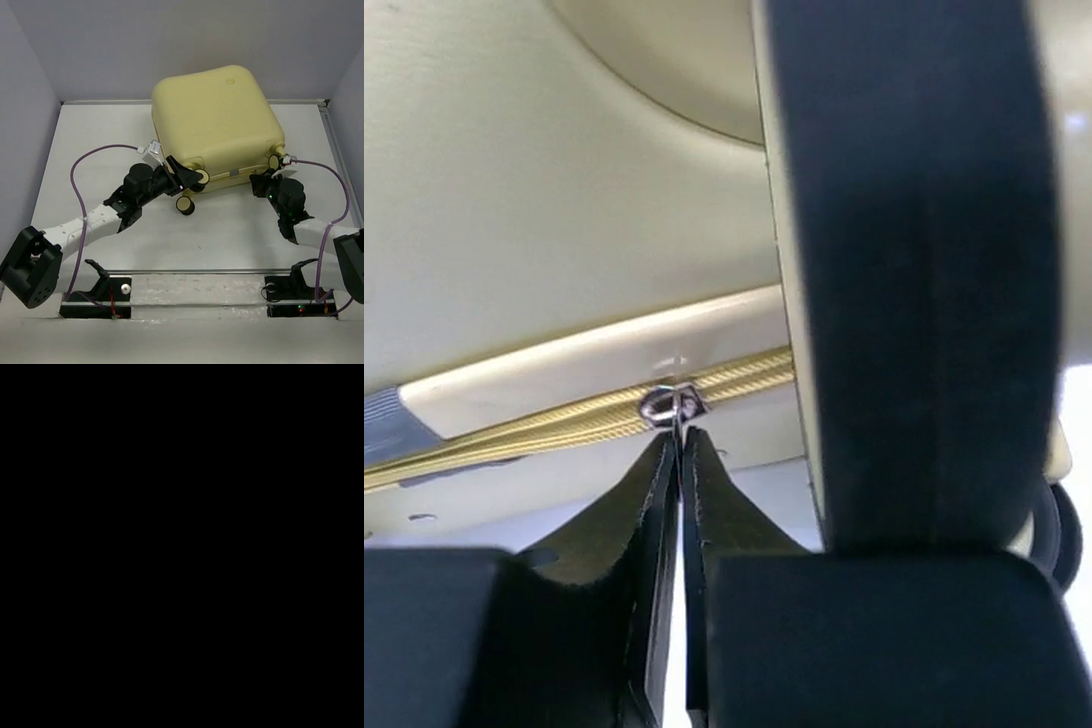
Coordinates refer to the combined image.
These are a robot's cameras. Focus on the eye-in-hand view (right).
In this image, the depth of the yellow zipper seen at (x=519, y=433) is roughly 145 millimetres.
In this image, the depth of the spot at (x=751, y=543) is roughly 81 millimetres.
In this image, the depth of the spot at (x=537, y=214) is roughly 95 millimetres.
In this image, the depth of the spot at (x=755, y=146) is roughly 89 millimetres.
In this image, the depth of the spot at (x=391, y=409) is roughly 133 millimetres.
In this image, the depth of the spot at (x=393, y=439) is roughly 142 millimetres.
